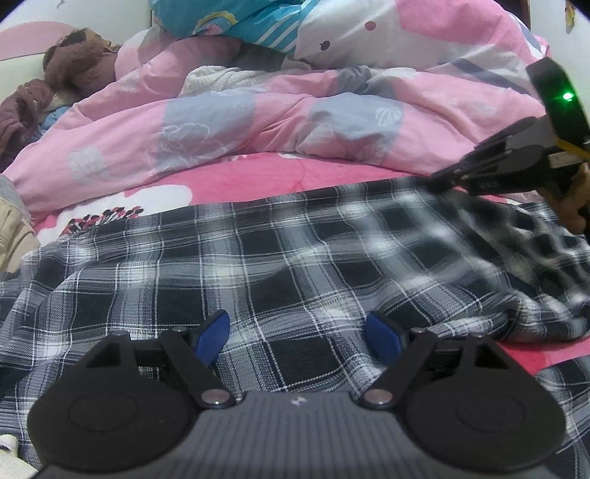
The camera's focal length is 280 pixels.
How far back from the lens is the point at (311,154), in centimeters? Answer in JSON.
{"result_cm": 42.1}

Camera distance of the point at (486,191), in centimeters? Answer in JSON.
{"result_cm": 20.9}

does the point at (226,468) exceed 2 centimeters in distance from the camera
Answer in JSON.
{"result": true}

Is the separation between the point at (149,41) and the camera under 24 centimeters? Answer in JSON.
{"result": false}

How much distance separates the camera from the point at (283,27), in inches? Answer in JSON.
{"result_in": 16.3}

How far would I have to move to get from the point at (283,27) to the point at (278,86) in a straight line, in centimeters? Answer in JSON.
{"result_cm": 14.1}

